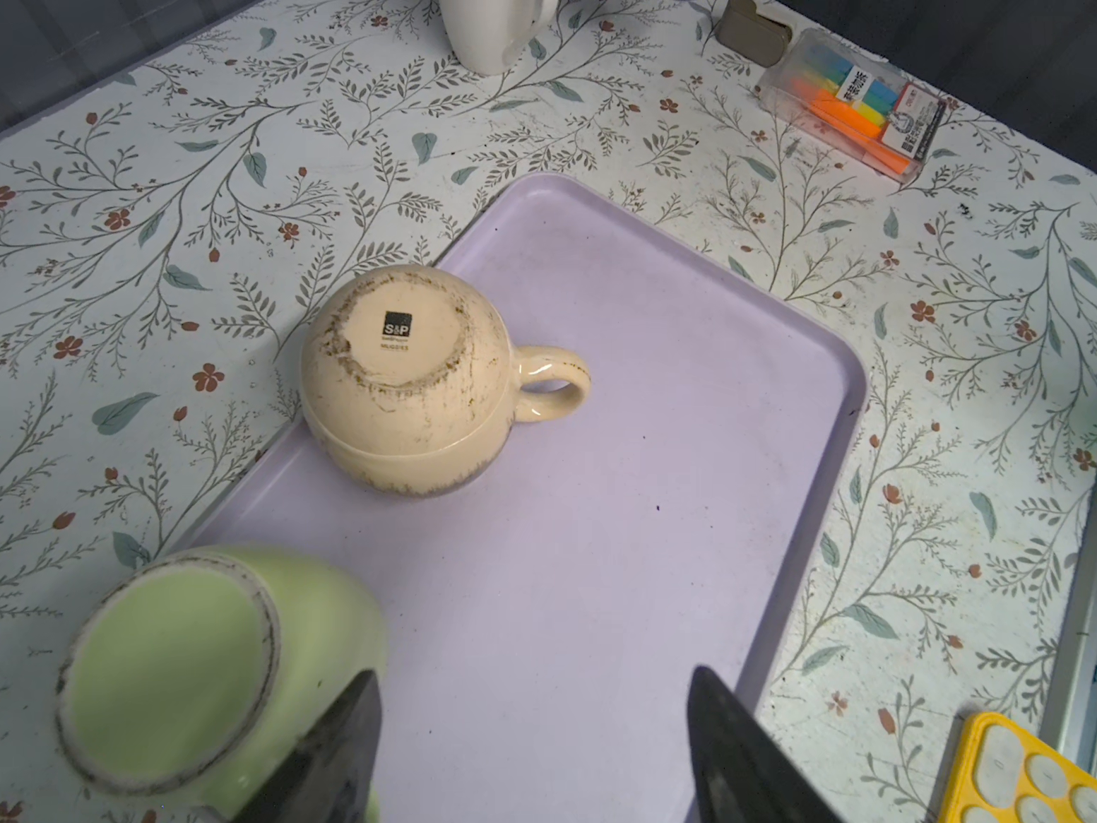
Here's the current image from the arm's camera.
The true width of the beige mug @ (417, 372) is nine centimetres.
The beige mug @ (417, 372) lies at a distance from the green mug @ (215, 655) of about eleven centimetres.
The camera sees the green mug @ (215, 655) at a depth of fourteen centimetres.
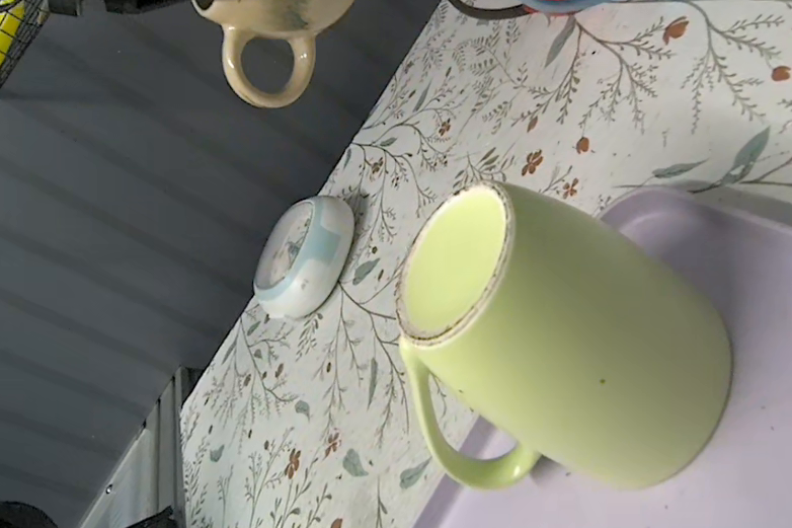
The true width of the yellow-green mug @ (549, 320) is twelve centimetres.
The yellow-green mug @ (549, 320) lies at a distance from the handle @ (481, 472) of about eleven centimetres.
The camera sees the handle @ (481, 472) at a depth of twenty-eight centimetres.
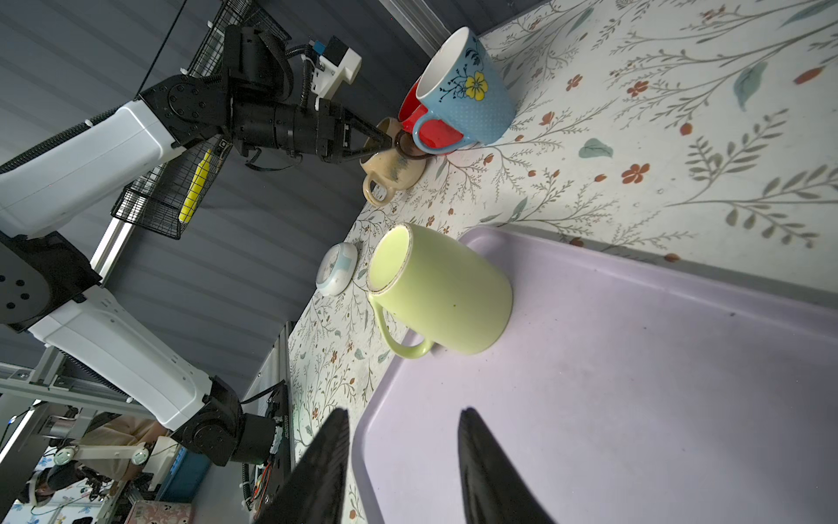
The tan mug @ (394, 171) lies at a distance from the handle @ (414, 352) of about twenty-seven centimetres.
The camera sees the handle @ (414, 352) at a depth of twenty-eight centimetres.
